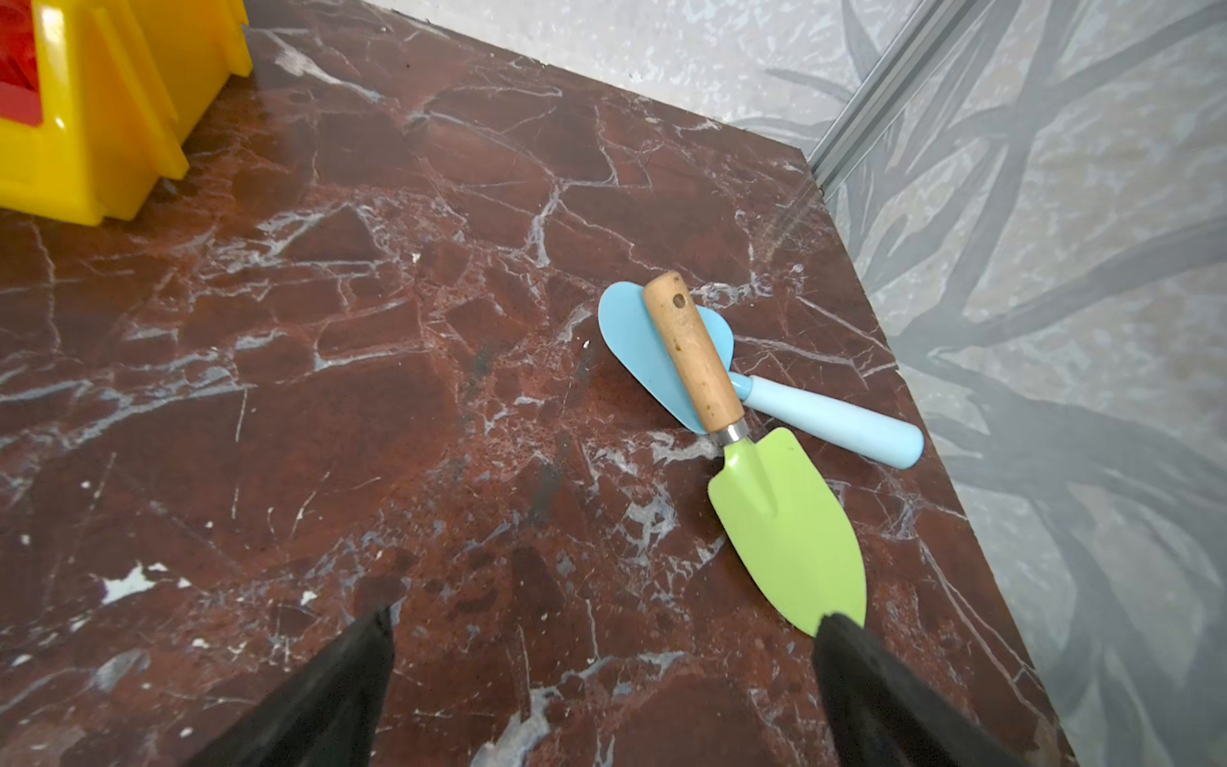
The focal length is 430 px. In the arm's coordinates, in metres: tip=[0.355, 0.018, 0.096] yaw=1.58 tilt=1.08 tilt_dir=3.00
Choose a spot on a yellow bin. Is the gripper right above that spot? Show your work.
Yellow bin: pixel (138, 62)
Spot straight below the gripper: (532, 660)
Error right in the image: about -0.182 m
Error up in the image: about 0.189 m
Image right, in the arm's axes = (cos(yaw), sin(yaw)) = (cos(1.58), sin(1.58)) = (-0.009, 1.000)
Image up, in the arm's axes = (-sin(yaw), cos(yaw)) = (-1.000, -0.009)
Move = error right * image right + error up * image up = -0.182 * (-0.009, 1.000) + 0.189 * (-1.000, -0.009) = (-0.187, -0.184) m
Target = tip + move = (0.355, 0.018) + (-0.187, -0.184) = (0.168, -0.166) m
Distance to move = sqrt((-0.187)^2 + (-0.184)^2) = 0.262 m
Lined up (within 0.02 m)? 0.262 >= 0.02, so no
